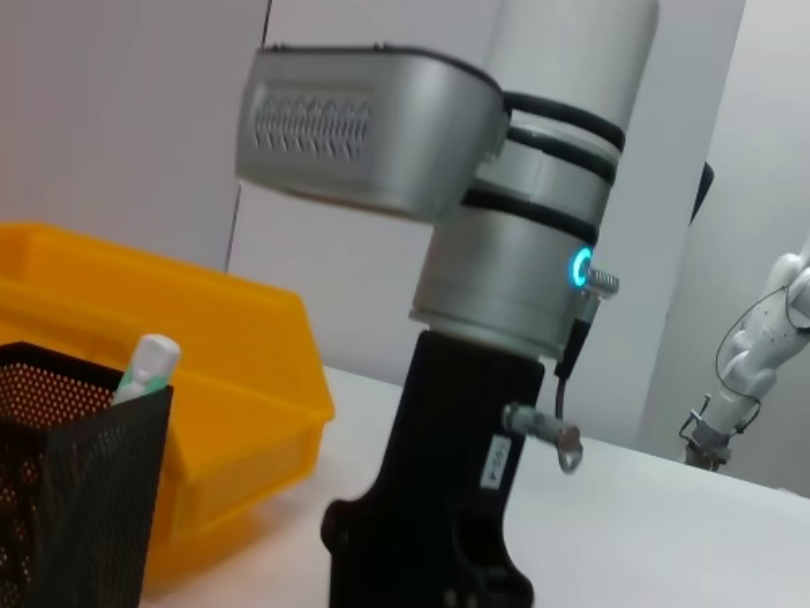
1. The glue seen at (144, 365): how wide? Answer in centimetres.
1.5 centimetres
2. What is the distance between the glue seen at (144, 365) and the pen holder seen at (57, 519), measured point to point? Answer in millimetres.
62 millimetres
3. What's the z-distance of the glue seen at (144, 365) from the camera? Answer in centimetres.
36.3 centimetres
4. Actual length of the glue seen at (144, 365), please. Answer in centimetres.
2.4 centimetres
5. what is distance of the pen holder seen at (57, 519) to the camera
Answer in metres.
0.331 metres
